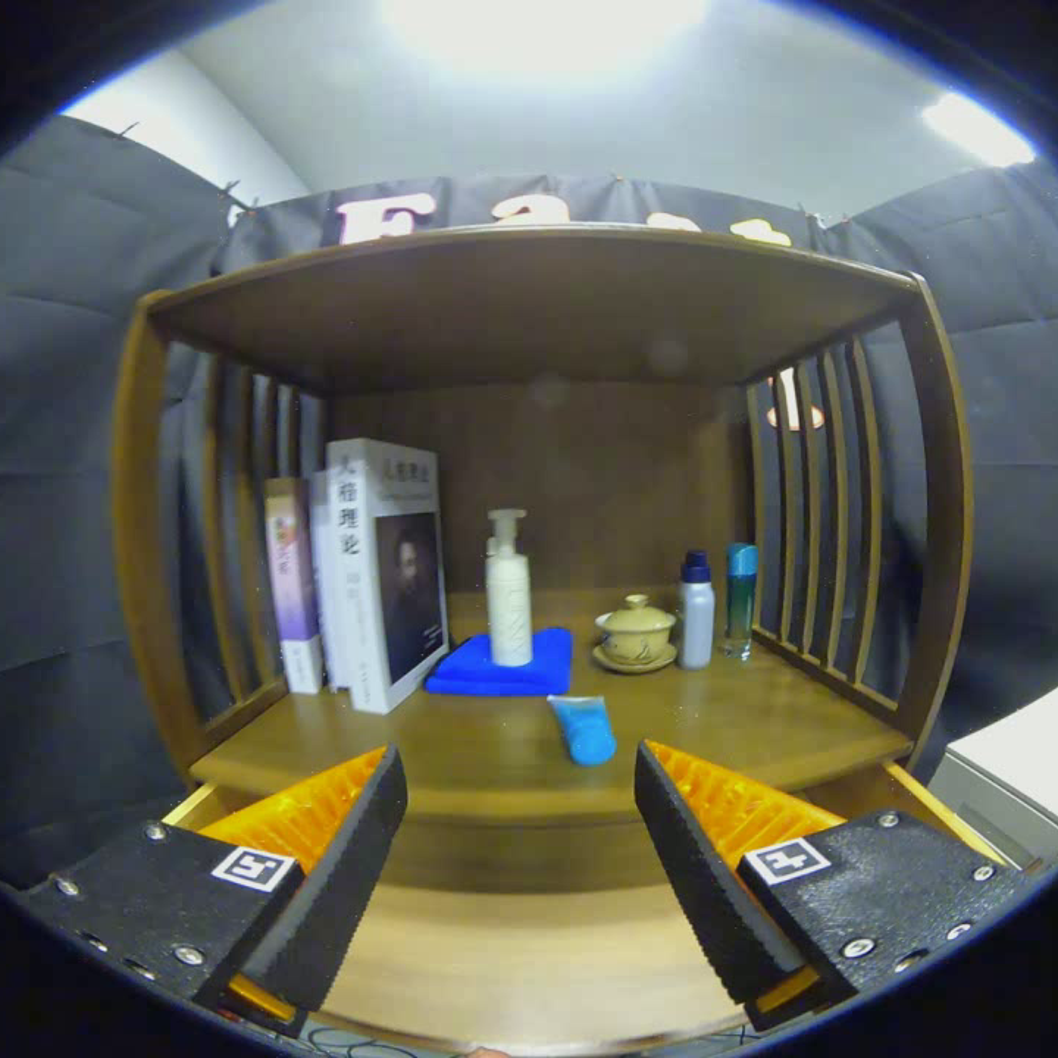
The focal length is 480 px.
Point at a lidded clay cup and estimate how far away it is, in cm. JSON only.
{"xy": [635, 634], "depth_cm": 44.3}
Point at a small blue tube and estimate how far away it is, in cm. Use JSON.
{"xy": [584, 729], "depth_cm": 30.5}
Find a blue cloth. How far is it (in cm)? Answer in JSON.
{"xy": [504, 681], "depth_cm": 43.0}
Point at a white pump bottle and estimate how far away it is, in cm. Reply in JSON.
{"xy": [509, 591], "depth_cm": 46.7}
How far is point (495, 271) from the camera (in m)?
0.250
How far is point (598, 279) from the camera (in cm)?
26.1
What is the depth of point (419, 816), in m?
0.239
